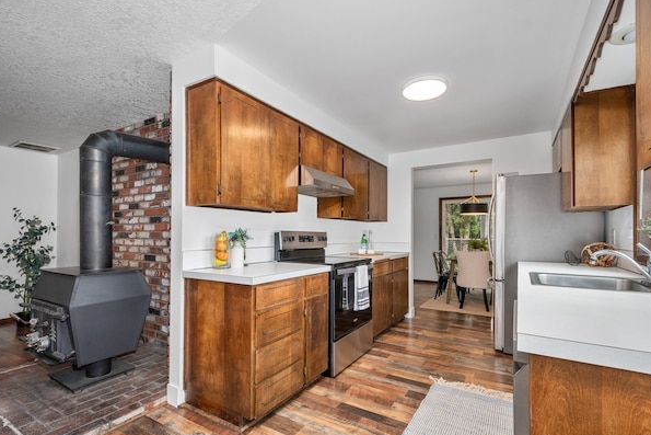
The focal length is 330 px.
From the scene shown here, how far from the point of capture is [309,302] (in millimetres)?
2445

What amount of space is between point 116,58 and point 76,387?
2357 mm

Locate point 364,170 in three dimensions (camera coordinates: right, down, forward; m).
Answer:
(0.50, -0.60, 4.12)

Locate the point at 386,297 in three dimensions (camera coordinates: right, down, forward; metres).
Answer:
(0.71, 0.92, 3.79)

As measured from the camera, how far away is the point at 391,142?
169 inches

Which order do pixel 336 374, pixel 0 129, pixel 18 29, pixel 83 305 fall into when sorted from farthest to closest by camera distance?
1. pixel 0 129
2. pixel 336 374
3. pixel 83 305
4. pixel 18 29

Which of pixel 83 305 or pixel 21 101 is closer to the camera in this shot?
pixel 83 305

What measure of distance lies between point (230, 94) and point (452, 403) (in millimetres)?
2616

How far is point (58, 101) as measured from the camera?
3019 mm

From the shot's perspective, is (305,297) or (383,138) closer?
(305,297)

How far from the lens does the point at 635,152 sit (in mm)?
1989

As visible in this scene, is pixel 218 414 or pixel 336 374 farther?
pixel 336 374

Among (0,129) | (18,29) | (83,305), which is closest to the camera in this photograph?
(18,29)

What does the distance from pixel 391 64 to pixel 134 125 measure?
2898 mm

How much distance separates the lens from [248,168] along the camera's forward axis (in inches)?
93.8

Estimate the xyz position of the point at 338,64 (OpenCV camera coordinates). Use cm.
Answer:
(10, -111, 236)

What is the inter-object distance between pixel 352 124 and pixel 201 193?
2.03 m

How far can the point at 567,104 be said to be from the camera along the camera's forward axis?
2.43m

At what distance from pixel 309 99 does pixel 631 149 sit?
2391 millimetres

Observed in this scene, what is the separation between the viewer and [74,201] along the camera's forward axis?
452cm

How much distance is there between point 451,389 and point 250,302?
1.67 m

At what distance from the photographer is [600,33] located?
156cm

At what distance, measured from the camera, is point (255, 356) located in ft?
6.49
